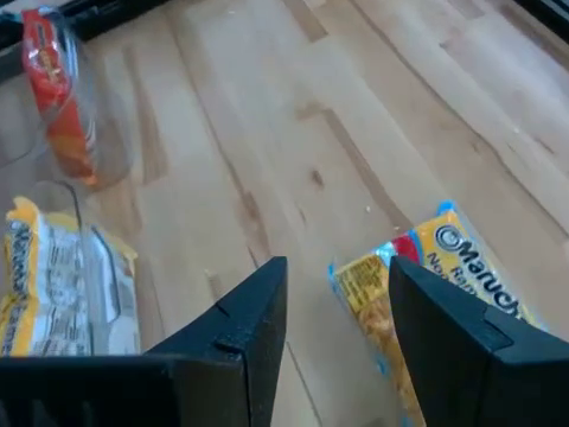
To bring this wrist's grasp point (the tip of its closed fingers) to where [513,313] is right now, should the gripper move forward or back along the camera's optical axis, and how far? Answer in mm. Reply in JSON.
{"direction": "forward", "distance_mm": 129}

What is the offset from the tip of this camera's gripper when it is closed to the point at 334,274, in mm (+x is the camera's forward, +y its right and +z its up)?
(172, 19, -26)

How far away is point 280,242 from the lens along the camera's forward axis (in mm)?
338

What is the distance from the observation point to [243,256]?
34.2 cm

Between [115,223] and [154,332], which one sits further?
[115,223]

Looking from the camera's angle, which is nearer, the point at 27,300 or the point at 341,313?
the point at 27,300

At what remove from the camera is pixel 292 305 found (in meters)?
0.312

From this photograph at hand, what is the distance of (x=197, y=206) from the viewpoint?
0.377 m

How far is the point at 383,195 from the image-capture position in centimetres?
33.3

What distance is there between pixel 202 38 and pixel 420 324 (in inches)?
19.42

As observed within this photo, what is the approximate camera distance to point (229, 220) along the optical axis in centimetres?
36.2

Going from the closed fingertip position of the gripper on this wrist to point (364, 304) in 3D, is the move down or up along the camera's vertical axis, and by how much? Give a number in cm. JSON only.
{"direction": "down", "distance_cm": 4.4}

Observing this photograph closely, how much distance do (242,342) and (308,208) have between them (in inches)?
11.31

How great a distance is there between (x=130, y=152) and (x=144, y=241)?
114 mm

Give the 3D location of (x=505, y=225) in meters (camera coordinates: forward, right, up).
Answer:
(0.294, 0.176, -0.010)

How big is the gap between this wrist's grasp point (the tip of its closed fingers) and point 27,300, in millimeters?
228

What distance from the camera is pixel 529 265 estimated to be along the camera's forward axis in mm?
277

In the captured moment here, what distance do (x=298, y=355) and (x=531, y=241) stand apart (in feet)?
0.657

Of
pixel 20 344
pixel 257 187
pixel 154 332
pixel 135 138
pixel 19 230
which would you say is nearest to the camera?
pixel 20 344

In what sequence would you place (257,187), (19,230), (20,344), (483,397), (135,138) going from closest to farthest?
(483,397), (20,344), (19,230), (257,187), (135,138)

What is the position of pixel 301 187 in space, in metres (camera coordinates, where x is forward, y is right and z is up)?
(0.357, 0.016, 0.024)

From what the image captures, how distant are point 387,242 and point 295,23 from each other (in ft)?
0.988

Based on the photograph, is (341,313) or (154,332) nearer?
(341,313)

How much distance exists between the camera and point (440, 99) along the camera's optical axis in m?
0.361

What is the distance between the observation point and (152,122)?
1.457 ft

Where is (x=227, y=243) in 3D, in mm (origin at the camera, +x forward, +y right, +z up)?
(352, -51, -27)

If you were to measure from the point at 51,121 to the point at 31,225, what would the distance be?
0.129m
